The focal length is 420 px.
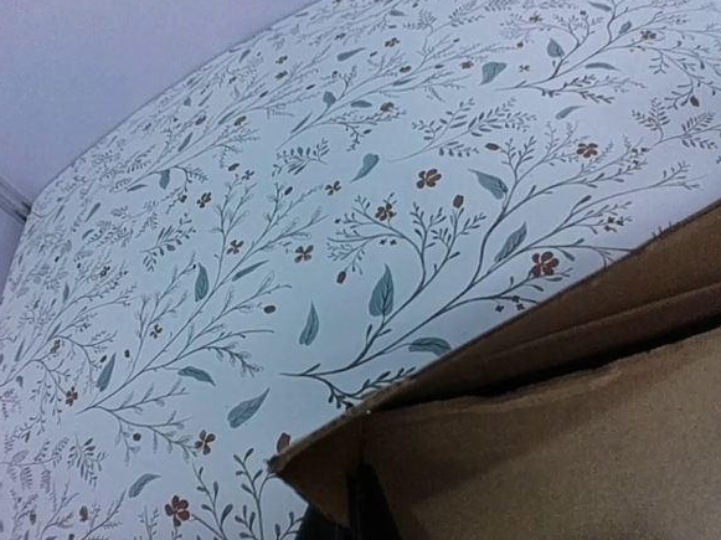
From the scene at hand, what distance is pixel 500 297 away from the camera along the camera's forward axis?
206 mm

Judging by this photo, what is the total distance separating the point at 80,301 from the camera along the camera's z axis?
1.156ft

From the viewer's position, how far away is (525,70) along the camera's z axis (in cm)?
28.8

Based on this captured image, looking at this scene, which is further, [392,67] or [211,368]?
[392,67]

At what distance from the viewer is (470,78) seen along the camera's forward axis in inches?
12.02

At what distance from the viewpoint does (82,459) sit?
0.249 m

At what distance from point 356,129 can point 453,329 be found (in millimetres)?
185

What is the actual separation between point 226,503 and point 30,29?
25.55 inches

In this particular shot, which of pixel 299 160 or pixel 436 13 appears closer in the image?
pixel 299 160

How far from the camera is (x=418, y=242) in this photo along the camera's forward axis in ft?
0.795

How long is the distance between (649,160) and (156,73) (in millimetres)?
622

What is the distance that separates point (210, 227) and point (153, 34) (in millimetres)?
386

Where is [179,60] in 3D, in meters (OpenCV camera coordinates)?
(-0.265, -0.310, 0.533)

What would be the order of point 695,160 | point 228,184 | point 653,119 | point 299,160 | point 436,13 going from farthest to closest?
point 436,13, point 228,184, point 299,160, point 653,119, point 695,160

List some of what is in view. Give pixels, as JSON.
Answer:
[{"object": "paper box", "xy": [550, 435]}]

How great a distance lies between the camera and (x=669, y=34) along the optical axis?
10.04 inches

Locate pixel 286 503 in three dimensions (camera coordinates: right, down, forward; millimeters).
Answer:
(-36, 115, 185)

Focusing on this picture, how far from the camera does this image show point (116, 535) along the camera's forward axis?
0.679 feet
